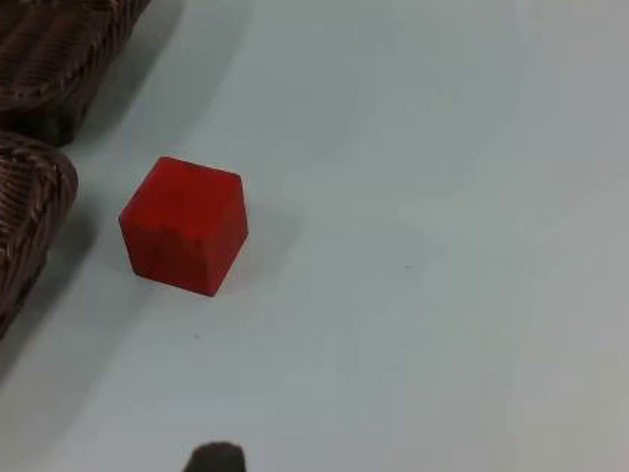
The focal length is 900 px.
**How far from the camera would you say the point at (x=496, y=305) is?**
It's 0.478 meters away.

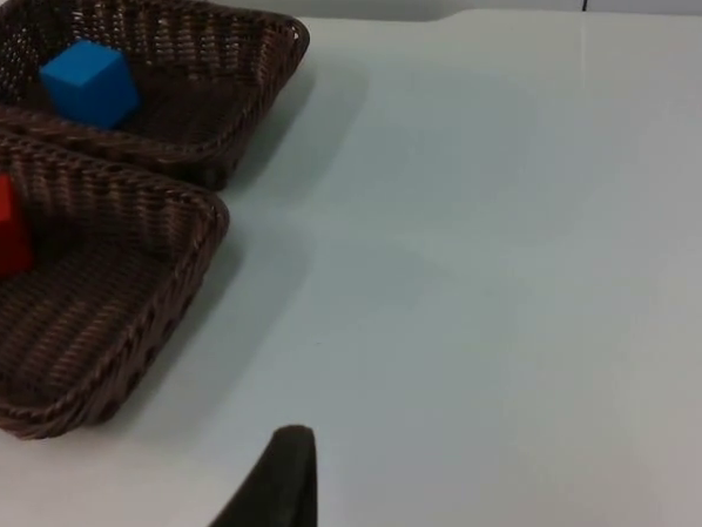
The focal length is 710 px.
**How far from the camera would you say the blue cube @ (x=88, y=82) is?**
It's 0.573 meters away.

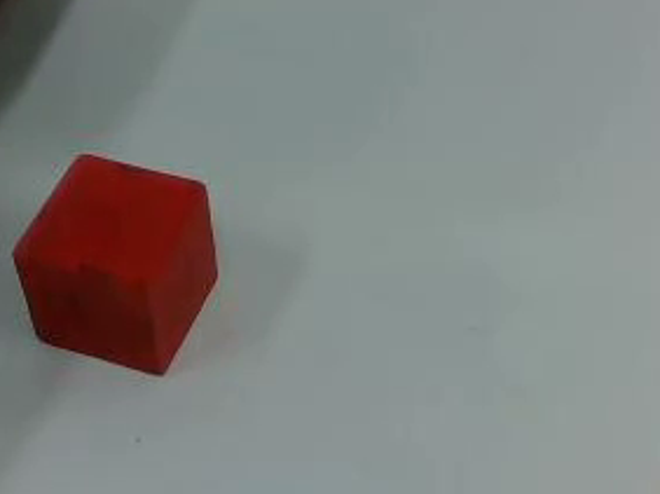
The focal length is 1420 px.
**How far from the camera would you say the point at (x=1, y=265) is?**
It's 0.519 meters away.

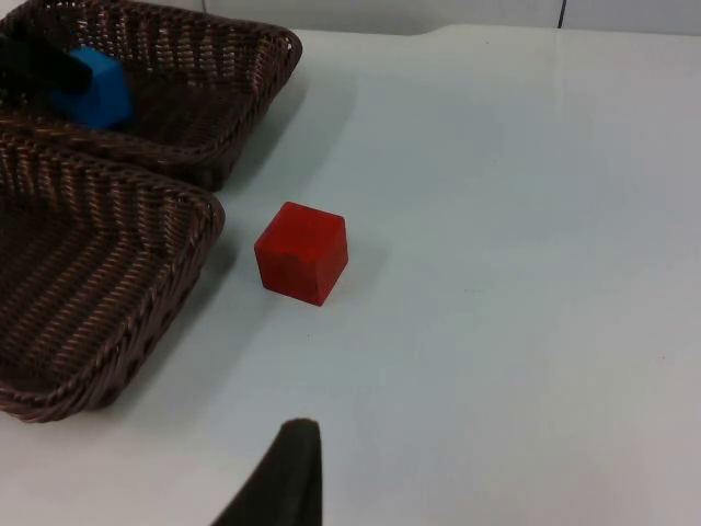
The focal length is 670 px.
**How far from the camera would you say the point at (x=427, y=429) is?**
It's 0.422 meters away.

